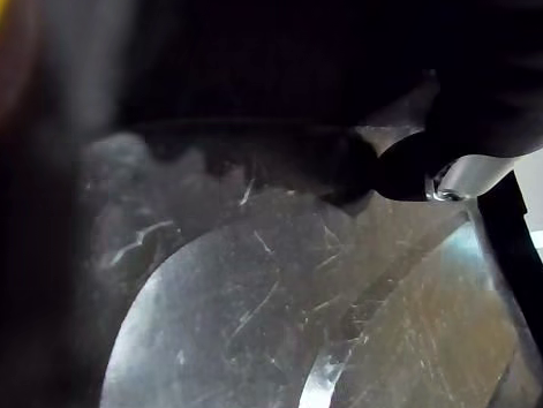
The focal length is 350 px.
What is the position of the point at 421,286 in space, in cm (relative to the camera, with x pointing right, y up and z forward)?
(5.8, -3.2, 12.9)

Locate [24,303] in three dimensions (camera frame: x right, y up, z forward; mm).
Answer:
(-36, -15, 55)

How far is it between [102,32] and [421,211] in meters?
0.112

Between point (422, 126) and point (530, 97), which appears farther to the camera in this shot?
point (422, 126)

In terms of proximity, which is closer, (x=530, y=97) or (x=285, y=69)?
(x=530, y=97)

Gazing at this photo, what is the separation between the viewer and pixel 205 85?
102 mm

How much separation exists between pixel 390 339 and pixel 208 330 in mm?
69

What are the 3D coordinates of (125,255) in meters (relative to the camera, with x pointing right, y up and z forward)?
(-0.029, -0.010, 0.073)

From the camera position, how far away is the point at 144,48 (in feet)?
0.280

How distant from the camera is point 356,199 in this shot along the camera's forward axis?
0.357ft

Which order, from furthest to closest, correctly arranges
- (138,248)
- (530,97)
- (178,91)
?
(178,91) → (138,248) → (530,97)

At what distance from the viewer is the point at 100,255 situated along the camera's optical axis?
6.9 centimetres

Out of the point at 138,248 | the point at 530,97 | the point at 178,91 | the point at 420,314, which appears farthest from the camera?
the point at 420,314

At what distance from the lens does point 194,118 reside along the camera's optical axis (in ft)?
0.345

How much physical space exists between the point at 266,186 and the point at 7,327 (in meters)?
0.064

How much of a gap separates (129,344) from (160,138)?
0.051 meters

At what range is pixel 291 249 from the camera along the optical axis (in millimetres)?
93

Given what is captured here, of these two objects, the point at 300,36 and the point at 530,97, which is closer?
the point at 530,97

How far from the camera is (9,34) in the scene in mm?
50

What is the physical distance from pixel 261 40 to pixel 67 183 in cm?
6.0

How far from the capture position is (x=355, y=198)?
0.356 ft

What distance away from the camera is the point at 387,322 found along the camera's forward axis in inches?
4.58

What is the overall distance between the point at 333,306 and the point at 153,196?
59 millimetres
